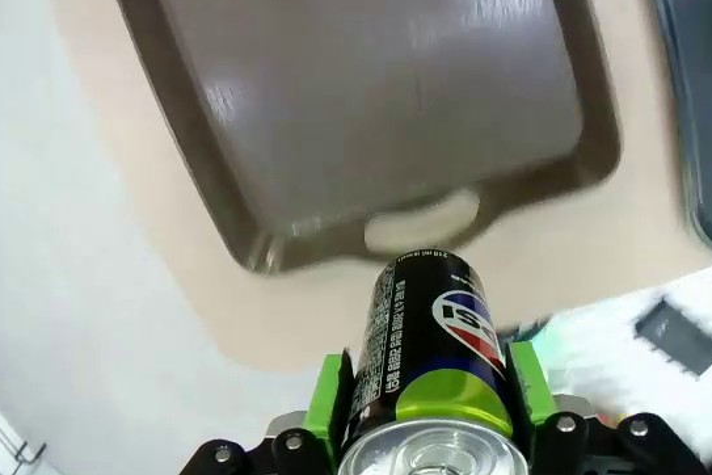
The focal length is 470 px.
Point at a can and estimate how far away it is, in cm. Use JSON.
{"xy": [430, 457], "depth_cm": 10.5}
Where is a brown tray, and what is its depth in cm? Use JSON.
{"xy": [358, 67], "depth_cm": 29.2}
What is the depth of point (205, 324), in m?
0.419
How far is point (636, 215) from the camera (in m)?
0.329
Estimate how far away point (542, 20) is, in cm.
26.7
